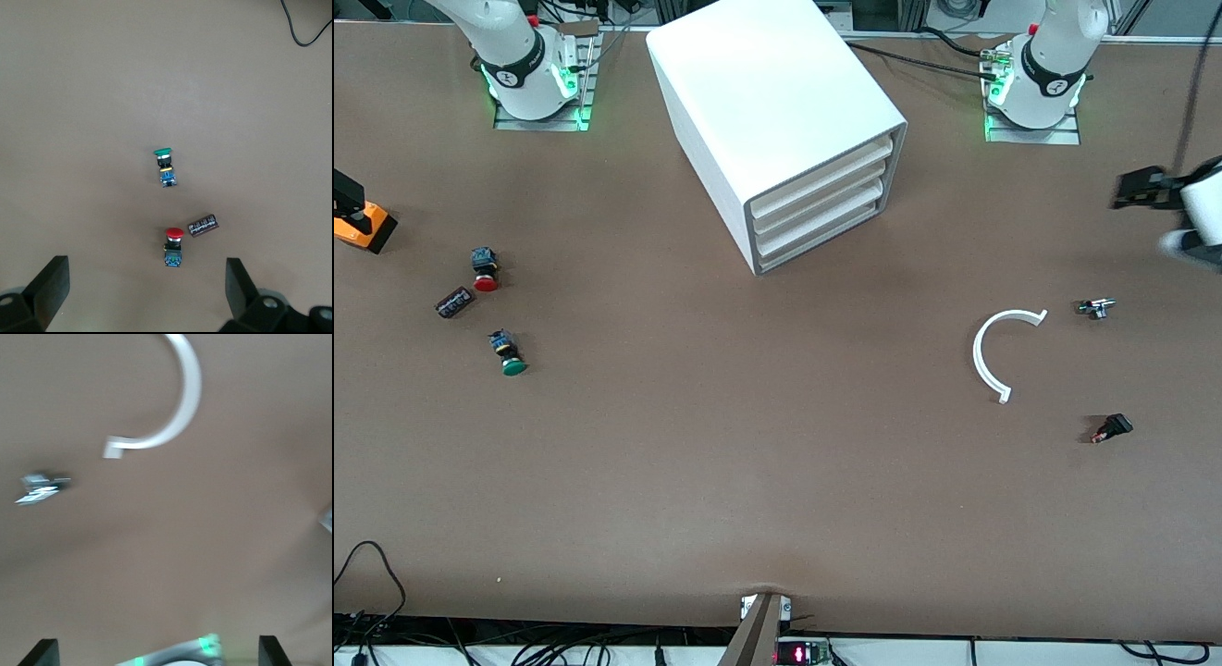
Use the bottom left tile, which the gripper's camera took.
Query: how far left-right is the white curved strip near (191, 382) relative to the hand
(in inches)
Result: right: 0.9 in
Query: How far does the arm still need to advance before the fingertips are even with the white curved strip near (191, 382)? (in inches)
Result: roughly 11.3 in
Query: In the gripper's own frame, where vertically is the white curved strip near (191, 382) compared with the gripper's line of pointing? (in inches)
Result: up: 8.3 in
